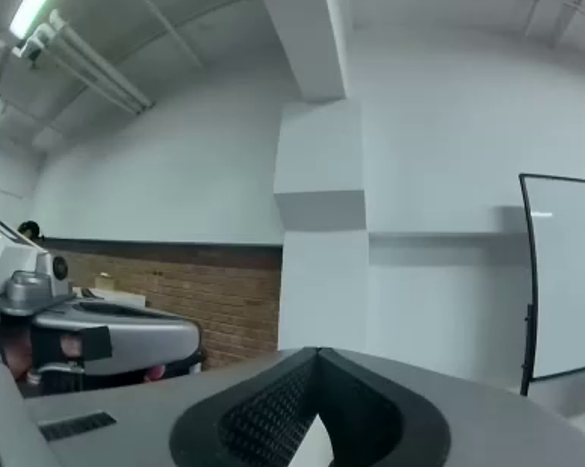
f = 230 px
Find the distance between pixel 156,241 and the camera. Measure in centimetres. Looks like 154.7 centimetres.
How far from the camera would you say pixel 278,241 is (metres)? Close to 1.216 metres.
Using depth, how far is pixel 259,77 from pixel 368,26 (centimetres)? roughly 94.4 centimetres
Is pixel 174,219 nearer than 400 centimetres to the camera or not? yes
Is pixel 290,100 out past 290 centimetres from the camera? no
